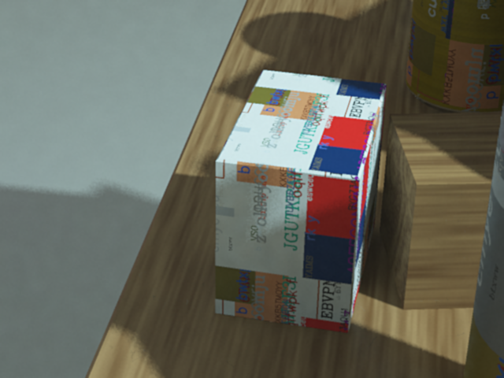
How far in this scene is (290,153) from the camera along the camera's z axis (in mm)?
405

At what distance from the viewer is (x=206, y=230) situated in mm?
485

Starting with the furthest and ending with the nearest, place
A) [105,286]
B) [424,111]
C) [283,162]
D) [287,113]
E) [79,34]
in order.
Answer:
[79,34], [105,286], [424,111], [287,113], [283,162]

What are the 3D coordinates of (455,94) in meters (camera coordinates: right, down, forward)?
(0.101, -0.047, 0.572)

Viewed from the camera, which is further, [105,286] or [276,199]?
[105,286]

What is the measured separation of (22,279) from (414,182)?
1.511 m

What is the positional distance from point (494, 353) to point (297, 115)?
0.450ft

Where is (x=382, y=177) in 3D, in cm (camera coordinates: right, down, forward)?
(6.0, -0.5, 52.6)

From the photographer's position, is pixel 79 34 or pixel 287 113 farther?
pixel 79 34

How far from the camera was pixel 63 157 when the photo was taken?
2204mm

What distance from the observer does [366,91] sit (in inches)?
17.68

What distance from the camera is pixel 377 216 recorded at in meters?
0.498

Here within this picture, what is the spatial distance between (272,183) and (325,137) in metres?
0.030

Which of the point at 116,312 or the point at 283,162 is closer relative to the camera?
the point at 283,162

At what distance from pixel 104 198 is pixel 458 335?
1686mm

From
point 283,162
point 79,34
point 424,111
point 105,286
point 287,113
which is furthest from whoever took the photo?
point 79,34

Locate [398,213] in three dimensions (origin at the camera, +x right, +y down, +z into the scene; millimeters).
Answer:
(57, 9, 446)

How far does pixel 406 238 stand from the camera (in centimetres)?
43.1

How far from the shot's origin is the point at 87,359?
168.6cm

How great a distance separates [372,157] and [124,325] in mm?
113

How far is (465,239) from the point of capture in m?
0.425

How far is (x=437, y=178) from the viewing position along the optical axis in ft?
1.363

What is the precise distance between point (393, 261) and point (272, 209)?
7.5cm
